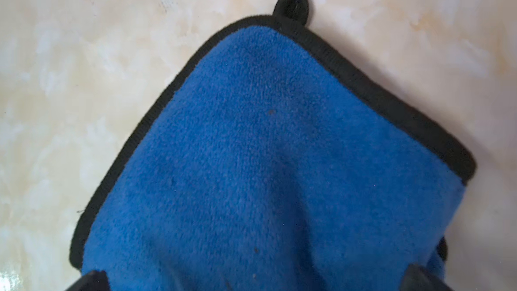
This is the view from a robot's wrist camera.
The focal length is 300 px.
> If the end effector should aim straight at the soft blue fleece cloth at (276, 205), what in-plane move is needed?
Right 9 millimetres, then up 7 millimetres
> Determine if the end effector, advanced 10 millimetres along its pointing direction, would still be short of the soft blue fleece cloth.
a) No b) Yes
b)
